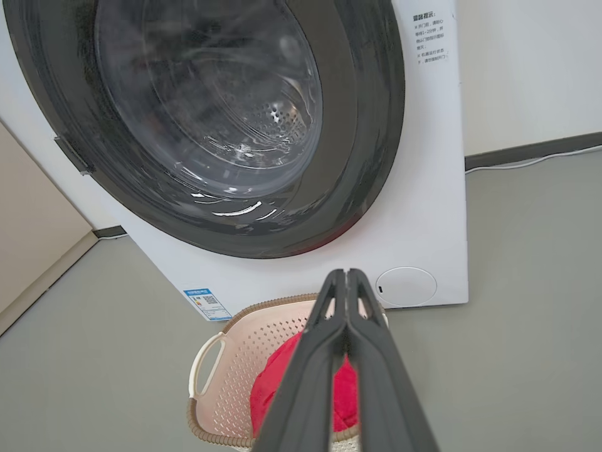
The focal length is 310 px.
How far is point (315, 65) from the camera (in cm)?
33.9
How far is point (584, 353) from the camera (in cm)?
47.8
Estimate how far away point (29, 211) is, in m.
1.014
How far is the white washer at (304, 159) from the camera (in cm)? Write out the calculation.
True size ~ 56.4 cm
Edge pixels: (71, 159), (463, 159)
Size in pixels = 463 - 71 = 392 px
Distance from the camera = focal length * true size / size in pixels = 310 * 56.4 / 392 = 44.6 cm
